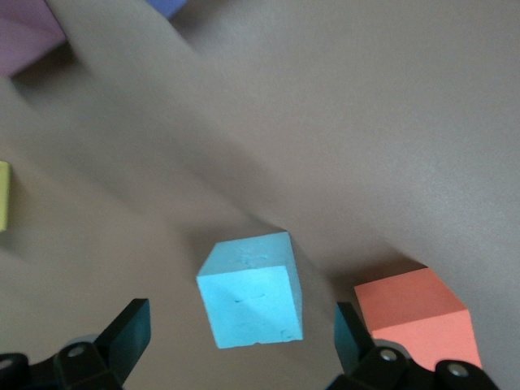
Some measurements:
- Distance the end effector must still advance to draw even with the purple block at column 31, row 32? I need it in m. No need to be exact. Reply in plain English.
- Depth-wise, along the approach, the purple block at column 31, row 32 lies in front of the fingers by 0.06 meters.
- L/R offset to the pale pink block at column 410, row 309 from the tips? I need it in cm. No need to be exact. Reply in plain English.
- Relative to the jaws, the side-to-side position of the pale pink block at column 410, row 309 is 11 centimeters right.
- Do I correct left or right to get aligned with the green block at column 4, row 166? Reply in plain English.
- The green block at column 4, row 166 is positioned to the gripper's left.
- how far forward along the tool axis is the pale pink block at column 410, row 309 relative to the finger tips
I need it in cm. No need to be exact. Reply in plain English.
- The approach-axis offset between the TCP and the pale pink block at column 410, row 309 is 5 centimeters.
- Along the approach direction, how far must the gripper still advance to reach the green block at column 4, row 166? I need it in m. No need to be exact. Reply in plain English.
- The green block at column 4, row 166 lies ahead of the gripper tips, along the gripper axis, by 0.11 meters.
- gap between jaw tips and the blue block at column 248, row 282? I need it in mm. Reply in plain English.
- From the end effector fingertips to the blue block at column 248, row 282 it is 44 millimeters.
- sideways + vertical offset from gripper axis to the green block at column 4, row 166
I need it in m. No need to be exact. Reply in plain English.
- The alignment correction needed for the green block at column 4, row 166 in the gripper's own frame is 0.21 meters left and 0.08 meters up.
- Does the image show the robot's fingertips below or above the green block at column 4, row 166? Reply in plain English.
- In the image, the robot's fingertips are below the green block at column 4, row 166.
